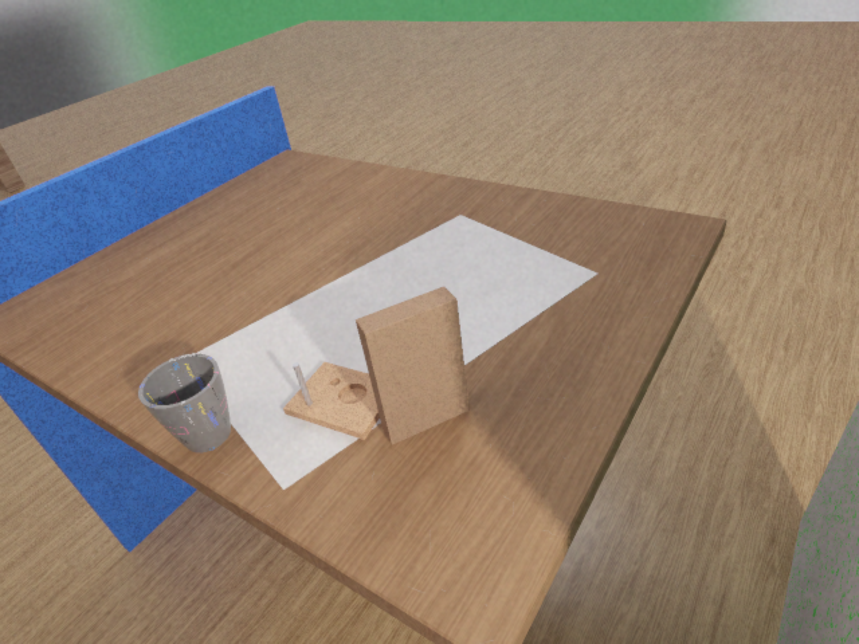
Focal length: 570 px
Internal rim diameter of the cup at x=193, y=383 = 6.9 cm
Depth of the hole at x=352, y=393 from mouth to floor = 0.8 cm
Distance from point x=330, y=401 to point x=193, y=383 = 14.6 cm
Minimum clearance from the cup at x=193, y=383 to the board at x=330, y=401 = 5.5 cm
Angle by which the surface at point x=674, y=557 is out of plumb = 90 deg
